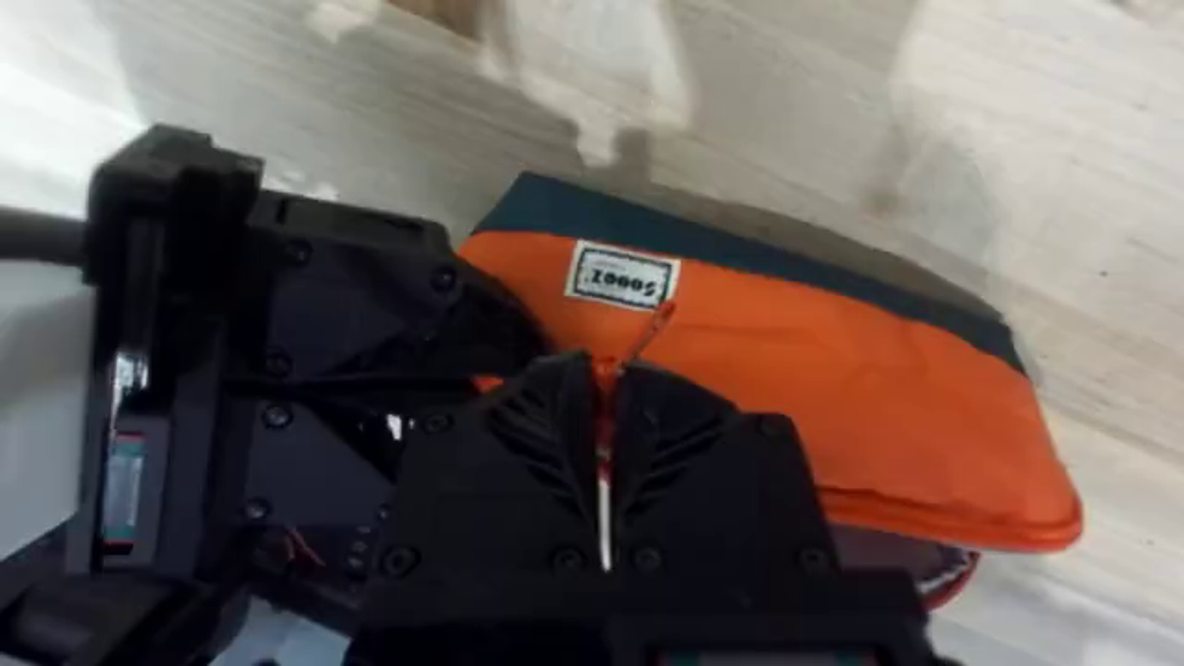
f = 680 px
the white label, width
1.9 centimeters
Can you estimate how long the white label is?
3.7 centimeters
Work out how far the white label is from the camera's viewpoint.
23.4 centimeters
